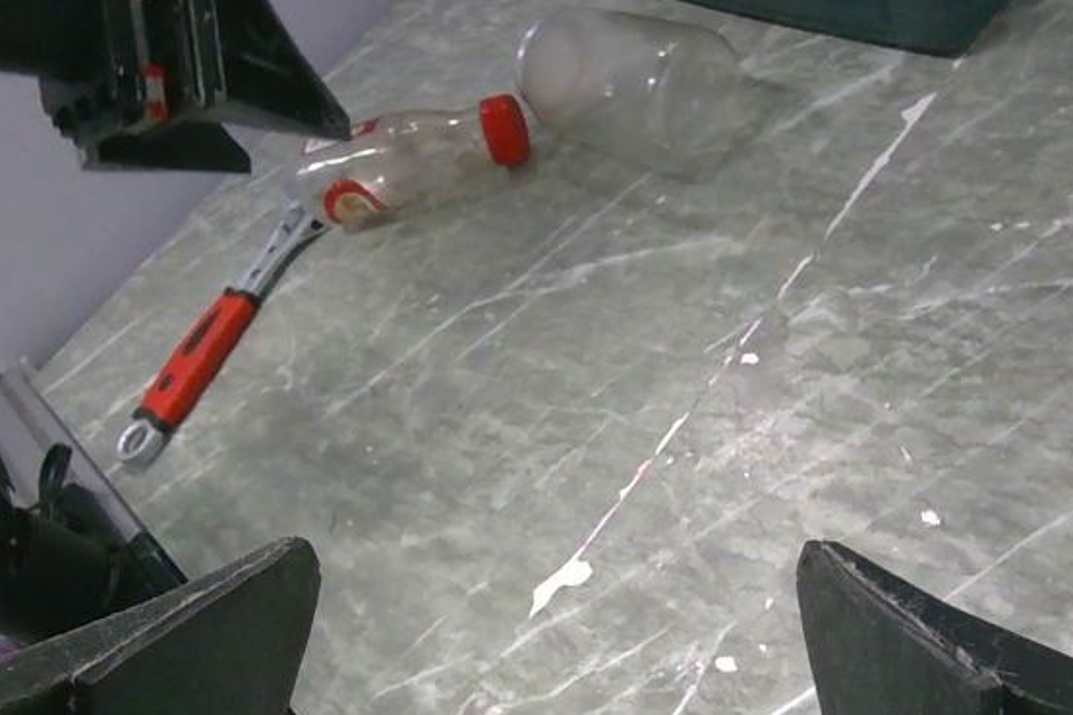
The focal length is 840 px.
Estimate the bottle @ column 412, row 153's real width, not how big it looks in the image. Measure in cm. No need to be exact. 5 centimeters
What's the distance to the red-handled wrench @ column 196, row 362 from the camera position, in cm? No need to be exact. 54 centimeters
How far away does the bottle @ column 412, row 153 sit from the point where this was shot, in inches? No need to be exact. 21 inches
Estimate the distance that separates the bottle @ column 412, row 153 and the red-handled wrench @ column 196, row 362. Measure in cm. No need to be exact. 19 centimeters
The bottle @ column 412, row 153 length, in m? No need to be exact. 0.16 meters
